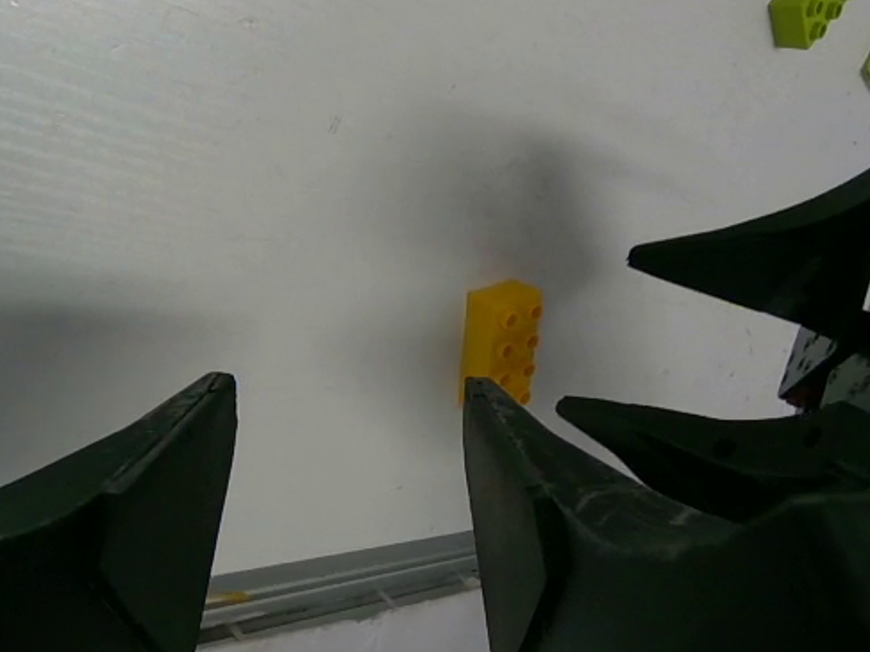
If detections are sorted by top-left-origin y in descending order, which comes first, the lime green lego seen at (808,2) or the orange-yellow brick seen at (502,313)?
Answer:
the orange-yellow brick
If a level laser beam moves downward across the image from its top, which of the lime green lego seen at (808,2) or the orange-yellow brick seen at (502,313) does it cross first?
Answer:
the lime green lego
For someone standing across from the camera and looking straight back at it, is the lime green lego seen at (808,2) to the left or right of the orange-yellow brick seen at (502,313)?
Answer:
left
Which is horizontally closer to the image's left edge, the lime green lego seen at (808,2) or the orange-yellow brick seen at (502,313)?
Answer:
the orange-yellow brick
